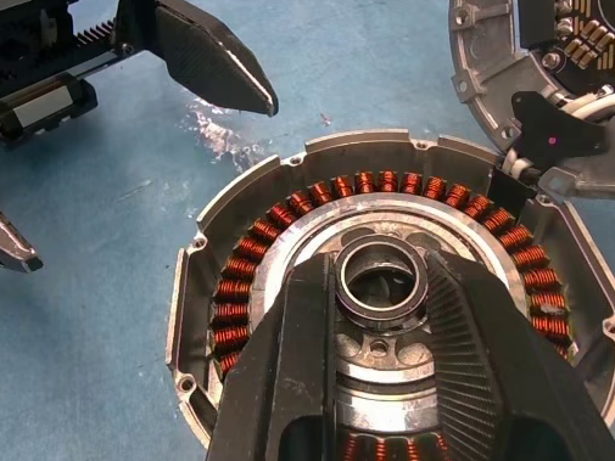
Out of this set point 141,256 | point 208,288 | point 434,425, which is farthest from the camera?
point 141,256

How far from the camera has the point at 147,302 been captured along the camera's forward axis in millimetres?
150

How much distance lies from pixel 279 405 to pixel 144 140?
0.16m

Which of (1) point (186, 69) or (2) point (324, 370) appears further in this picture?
(1) point (186, 69)

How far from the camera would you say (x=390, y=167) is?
13.5 cm

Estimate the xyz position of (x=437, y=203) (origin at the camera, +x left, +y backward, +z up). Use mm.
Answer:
(-34, -123, 7)

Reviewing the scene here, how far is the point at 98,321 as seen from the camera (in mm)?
148

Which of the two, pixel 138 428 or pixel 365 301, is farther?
pixel 138 428

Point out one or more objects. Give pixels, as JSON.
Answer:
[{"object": "small metal ring", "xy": [385, 279]}]

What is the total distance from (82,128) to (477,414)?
0.19 meters

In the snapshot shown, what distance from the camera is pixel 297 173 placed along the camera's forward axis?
132 mm

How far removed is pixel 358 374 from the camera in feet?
0.31

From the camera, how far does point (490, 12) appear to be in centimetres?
11.9

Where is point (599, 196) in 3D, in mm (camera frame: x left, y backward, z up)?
(-68, -109, 8)

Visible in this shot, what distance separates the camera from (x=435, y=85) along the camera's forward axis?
0.20 m

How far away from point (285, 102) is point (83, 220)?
0.09 metres

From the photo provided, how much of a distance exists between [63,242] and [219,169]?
5.9 centimetres

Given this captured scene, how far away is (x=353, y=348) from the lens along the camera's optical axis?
9.8 centimetres
